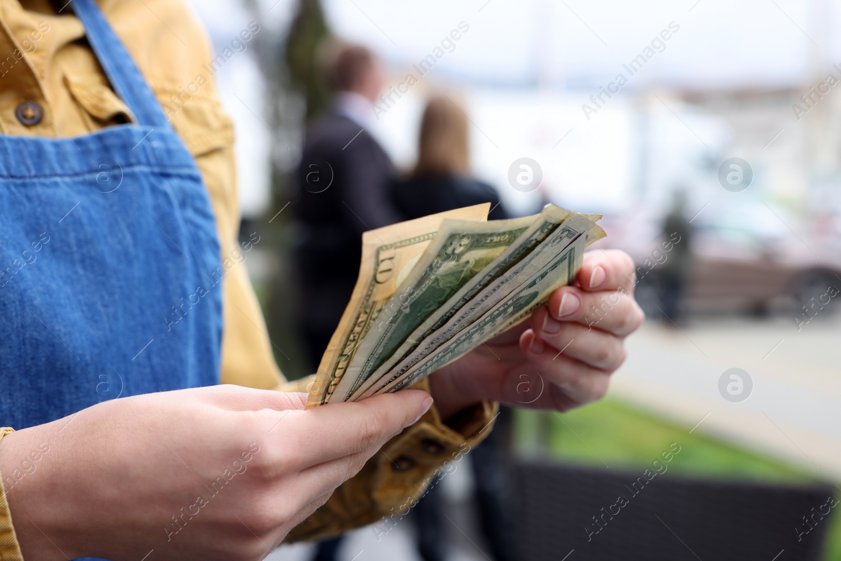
Question: Estimate the distance between the camera and the blurred person in dark suit at (340, 194). Use meters. A rough figure will do. Just the number.
Answer: 2.4

Question: Is point (402, 303) or the blurred woman with blonde hair at (443, 165) the nearer one?
Answer: point (402, 303)

Question: Give an estimate of the distance between the blurred person in dark suit at (340, 194) and point (402, 303). Use meters. A rough figure will do. Just the number.
Answer: 1.7

Question: Looking at this photo, what's the depth of point (190, 442), in meters? A rough figure will do. Just the number.
Answer: 0.7

Question: If you stretched a string from the blurred woman with blonde hair at (443, 165) straight to point (458, 144), how long would it be, in meters? A rough figure will do. Just the number.
Answer: 0.1

Question: How far back from the lens is point (458, 144), in meters? A rough figure will do. Just the number.
Answer: 2.6

